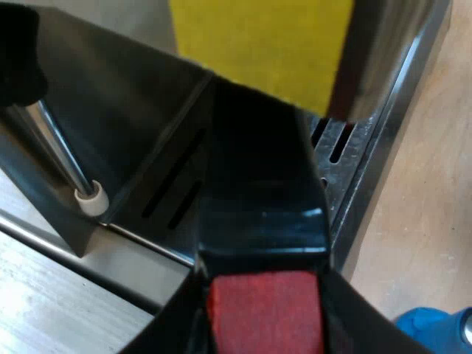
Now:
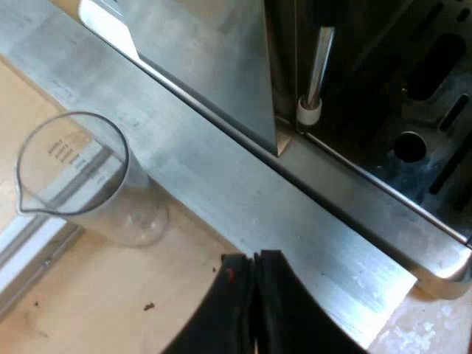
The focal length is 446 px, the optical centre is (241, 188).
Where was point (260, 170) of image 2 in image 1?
[62, 278]
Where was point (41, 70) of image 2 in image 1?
out of view
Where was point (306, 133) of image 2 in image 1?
[109, 225]
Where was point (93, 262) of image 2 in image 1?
out of view
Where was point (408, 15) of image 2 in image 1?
[205, 92]
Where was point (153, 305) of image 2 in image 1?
out of view
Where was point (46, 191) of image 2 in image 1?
out of view
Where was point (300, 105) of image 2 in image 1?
[77, 196]
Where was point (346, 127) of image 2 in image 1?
[154, 210]
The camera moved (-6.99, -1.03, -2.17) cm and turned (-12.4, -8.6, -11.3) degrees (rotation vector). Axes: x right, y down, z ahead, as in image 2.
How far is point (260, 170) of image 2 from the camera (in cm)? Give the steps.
In image 1: (62, 278)
Lens distortion: small
Without the rotation = (62, 278) rotated by (12.4, 8.6, 11.3) degrees = (133, 151)
Shift in x = 133 - 260 = -127 px
Pixels from centre = 133 - 241 = -108 px
Depth = (focal length × move right - pixels from centre × move ahead) / shift = (446 × (-6.99) - (-108) × (-2.17)) / (-127) = (-3117.54 - 234.36) / (-127) = -3351.9 / (-127) = 26.4 cm
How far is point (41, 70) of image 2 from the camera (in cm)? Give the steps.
In image 1: out of view, so can't triangulate
Depth by eye ≈ 29.3 cm
